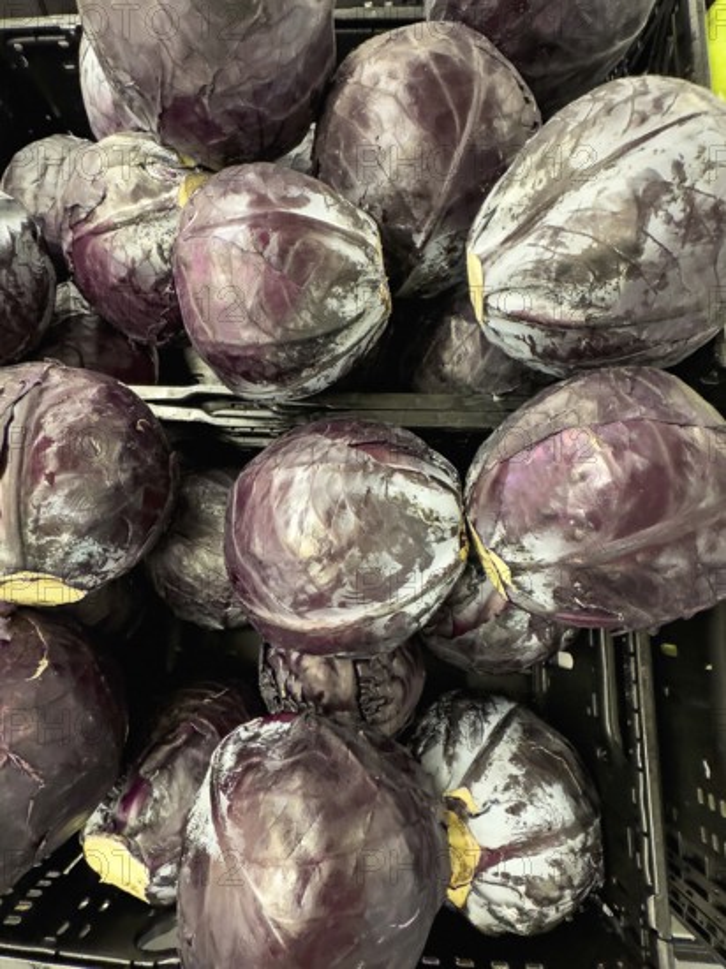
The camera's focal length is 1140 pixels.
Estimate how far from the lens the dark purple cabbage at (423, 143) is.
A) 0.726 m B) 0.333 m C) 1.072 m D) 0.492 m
A
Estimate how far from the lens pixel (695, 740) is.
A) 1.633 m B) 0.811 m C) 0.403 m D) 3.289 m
B
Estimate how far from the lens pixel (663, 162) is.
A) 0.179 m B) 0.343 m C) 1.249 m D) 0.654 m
D
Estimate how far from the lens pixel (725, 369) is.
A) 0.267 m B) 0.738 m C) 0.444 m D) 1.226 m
B
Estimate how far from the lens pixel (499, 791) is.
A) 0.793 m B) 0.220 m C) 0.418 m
A
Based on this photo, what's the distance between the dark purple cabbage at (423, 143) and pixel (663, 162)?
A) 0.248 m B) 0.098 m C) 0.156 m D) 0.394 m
C
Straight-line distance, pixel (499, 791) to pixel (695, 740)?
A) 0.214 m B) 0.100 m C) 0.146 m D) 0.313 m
C
